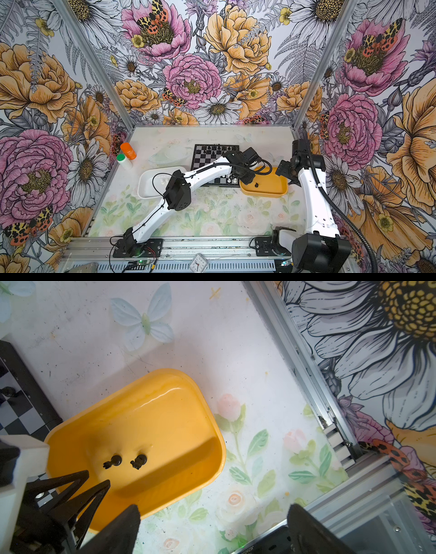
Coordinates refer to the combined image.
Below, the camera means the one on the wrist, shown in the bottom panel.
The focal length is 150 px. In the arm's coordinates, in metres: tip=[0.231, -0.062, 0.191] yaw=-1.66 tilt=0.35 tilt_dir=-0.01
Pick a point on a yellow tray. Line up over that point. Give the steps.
Yellow tray: at (165, 413)
Spot straight below the gripper: (215, 443)
Gap right in the image: about -0.088 m
Gap up in the image: about 0.049 m
Image right, in the arm's axes = (cos(yaw), sin(yaw)) = (cos(-1.66), sin(-1.66)) = (-0.089, -0.996)
Image up, in the arm's axes = (-sin(yaw), cos(yaw)) = (0.996, -0.089)
Move = gap right * image right + gap up * image up = -0.088 * (-0.089, -0.996) + 0.049 * (0.996, -0.089) = (0.057, 0.083) m
Target = tip + move = (0.231, -0.062) + (0.057, 0.083) = (0.288, 0.021) m
Length of the move = sqrt(0.057^2 + 0.083^2) = 0.101 m
Lined up already (within 0.02 m)? 0.101 >= 0.02, so no
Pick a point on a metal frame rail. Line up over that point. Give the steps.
Metal frame rail: at (306, 375)
Spot straight below the gripper: (215, 443)
Gap right in the image: about 0.165 m
Gap up in the image: about 0.112 m
Image right, in the arm's axes = (cos(yaw), sin(yaw)) = (cos(-1.66), sin(-1.66)) = (-0.089, -0.996)
Image up, in the arm's axes = (-sin(yaw), cos(yaw)) = (0.996, -0.089)
Move = gap right * image right + gap up * image up = 0.165 * (-0.089, -0.996) + 0.112 * (0.996, -0.089) = (0.097, -0.174) m
Target = tip + move = (0.231, -0.062) + (0.097, -0.174) = (0.328, -0.236) m
Length of the move = sqrt(0.097^2 + (-0.174)^2) = 0.199 m
Lined up already (within 0.02 m)? 0.199 >= 0.02, so no
